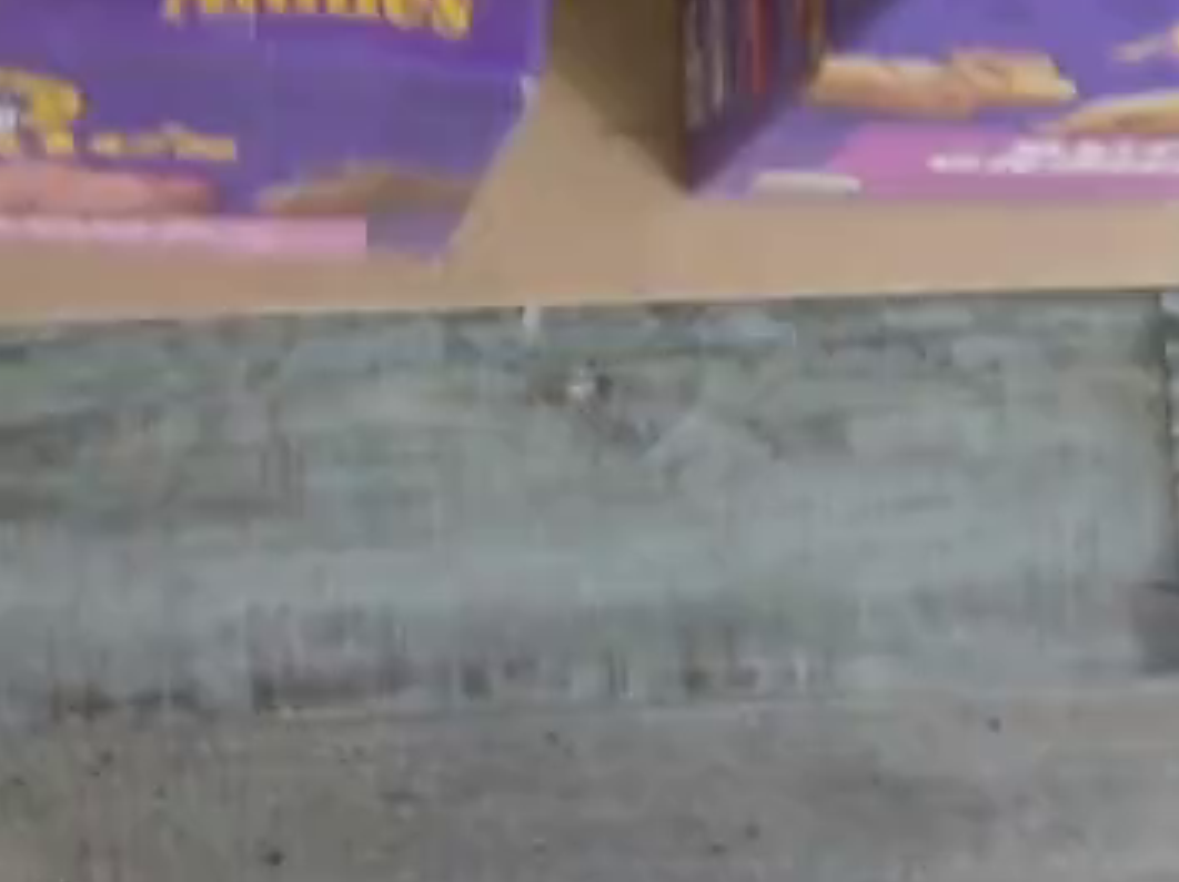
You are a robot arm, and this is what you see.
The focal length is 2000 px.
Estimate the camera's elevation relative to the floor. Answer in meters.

0.47 m.

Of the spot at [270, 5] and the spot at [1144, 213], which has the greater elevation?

The spot at [270, 5].

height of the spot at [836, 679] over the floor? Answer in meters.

0.00 m.

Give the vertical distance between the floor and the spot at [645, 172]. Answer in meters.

0.07 m.

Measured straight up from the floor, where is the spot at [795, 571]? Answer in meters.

0.00 m.

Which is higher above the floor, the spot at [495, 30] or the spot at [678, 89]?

The spot at [495, 30].

